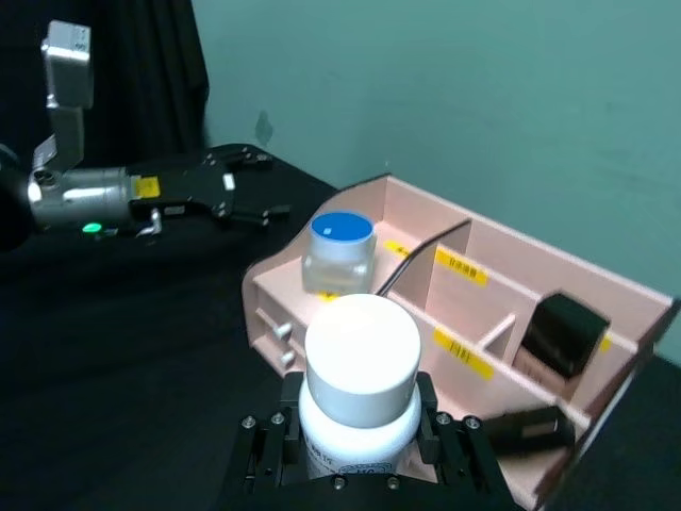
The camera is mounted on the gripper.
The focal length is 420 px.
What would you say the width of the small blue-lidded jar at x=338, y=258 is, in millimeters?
It measures about 54mm.

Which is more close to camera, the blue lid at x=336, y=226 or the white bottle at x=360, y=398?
The white bottle, it seems.

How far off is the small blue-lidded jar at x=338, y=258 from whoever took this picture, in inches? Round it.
The camera is 13in from the small blue-lidded jar at x=338, y=258.

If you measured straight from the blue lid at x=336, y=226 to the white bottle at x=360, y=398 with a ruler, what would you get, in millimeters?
Looks like 244mm.

